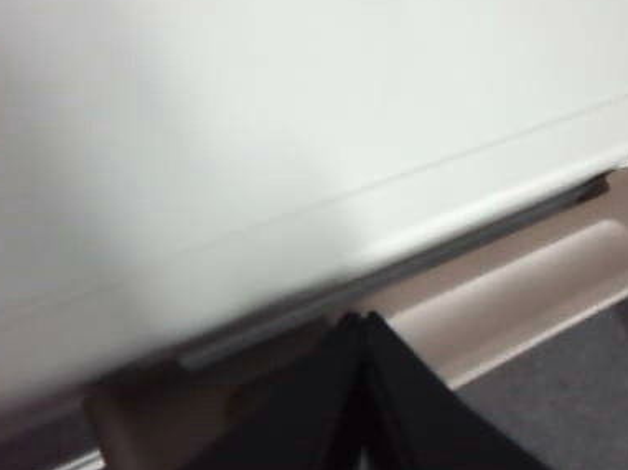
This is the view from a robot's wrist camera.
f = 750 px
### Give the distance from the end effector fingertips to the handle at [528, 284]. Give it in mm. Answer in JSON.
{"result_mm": 46}

